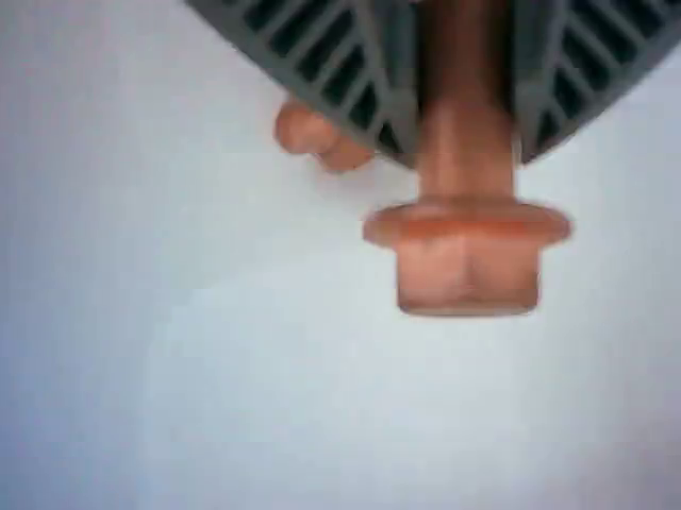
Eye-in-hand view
Input: Depth reading at the surface at (33, 245)? I need it in millimetres. Reply in plain English.
Output: The depth of the surface at (33, 245) is 180 millimeters.
Input: Does the gap between the lens and the surface at (276, 366) exceed 120 millimeters? Yes or no?
Output: yes
Input: Along the viewing direction, how far away is the surface at (355, 463)? I need it in millimetres. Reply in plain English.
Output: The surface at (355, 463) appears at a camera distance of 190 millimeters.
Input: Let me check the distance from the surface at (61, 196) to the surface at (77, 457). I need it in millimetres. Reply in plain English.
Output: The distance separating the surface at (61, 196) and the surface at (77, 457) is roughly 103 millimeters.
Input: Tell me how far it is between the surface at (355, 463) and the surface at (33, 245). I need it in millimetres. Reply in plain English.
Output: The Euclidean distance from the surface at (355, 463) to the surface at (33, 245) measures 148 millimeters.
Input: From the camera, how far is the surface at (668, 157)? I need it in millimetres. Reply in plain English.
Output: The camera depth at the surface at (668, 157) is 169 millimeters.
